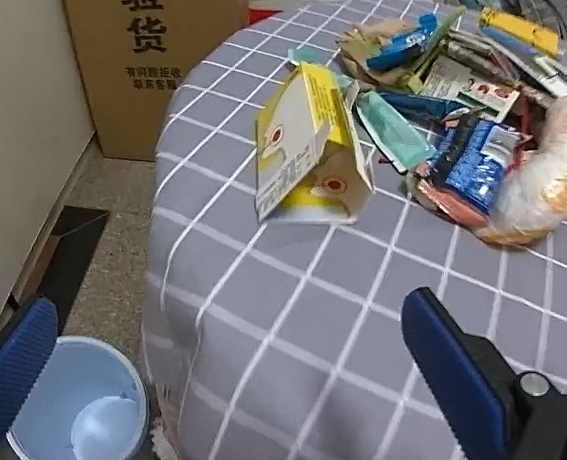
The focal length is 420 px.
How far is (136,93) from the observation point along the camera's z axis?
1.124 metres

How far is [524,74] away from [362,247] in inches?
8.83

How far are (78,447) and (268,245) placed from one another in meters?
0.834

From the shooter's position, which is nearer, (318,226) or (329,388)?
(329,388)

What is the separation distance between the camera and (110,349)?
2.108ft

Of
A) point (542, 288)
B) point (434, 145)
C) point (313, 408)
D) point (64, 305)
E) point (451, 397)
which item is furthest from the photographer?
point (64, 305)

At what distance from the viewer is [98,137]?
132.3cm

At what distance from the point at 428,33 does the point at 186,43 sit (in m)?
0.827

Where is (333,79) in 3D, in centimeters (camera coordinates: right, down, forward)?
(3.5, -9.9, 26.6)

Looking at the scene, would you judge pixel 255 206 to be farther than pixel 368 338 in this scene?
Yes

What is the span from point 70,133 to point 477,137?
46.20 inches

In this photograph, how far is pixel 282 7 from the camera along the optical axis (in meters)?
1.315

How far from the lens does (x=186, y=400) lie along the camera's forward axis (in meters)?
0.194

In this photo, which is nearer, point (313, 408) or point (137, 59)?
point (313, 408)

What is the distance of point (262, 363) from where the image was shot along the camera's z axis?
188 millimetres

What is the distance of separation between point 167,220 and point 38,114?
922mm

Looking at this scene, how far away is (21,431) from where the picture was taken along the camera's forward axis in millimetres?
575

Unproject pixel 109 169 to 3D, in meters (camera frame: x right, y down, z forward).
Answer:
(-0.572, -0.193, 1.293)

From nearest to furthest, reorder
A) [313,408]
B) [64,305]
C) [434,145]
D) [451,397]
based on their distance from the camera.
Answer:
[451,397], [313,408], [434,145], [64,305]

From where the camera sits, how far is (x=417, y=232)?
0.244 m

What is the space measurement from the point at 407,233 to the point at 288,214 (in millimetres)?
72

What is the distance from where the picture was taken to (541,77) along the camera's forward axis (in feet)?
0.989

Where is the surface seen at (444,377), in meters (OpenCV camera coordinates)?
(0.041, 0.037, 0.096)
